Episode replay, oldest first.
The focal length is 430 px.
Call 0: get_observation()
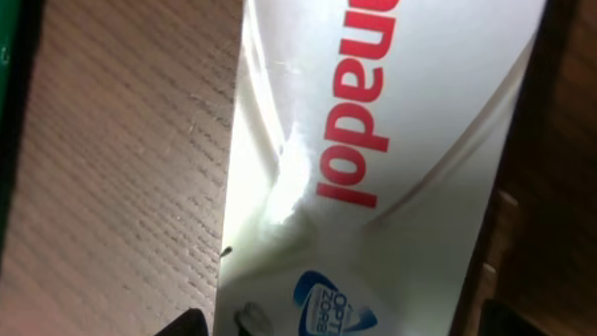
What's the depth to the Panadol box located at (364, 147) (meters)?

Roughly 0.078 m

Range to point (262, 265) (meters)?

Roughly 0.089 m

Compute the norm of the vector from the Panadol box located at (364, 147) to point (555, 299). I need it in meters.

Roughly 0.060 m

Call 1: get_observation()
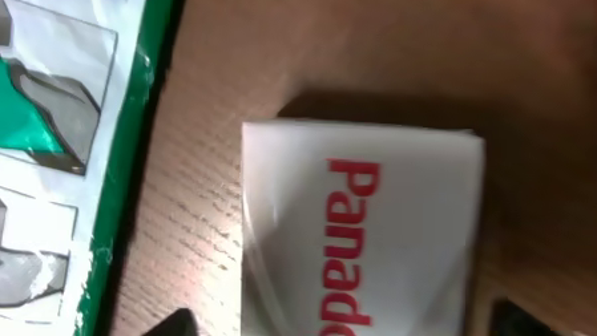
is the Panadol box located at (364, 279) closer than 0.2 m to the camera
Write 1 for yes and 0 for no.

1

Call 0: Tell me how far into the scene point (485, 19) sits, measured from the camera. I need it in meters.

Roughly 0.068 m

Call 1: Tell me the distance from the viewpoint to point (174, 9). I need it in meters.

Roughly 0.118 m

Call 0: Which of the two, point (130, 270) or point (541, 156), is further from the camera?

Point (130, 270)

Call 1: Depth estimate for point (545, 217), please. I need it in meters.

Roughly 0.101 m

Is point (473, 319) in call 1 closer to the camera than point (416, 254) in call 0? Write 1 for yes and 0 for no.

0

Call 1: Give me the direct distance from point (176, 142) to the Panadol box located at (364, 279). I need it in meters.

Roughly 0.067 m

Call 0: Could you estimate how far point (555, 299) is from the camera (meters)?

Roughly 0.094 m

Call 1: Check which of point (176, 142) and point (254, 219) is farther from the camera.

Point (176, 142)

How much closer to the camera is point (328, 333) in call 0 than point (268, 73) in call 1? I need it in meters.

0.025 m

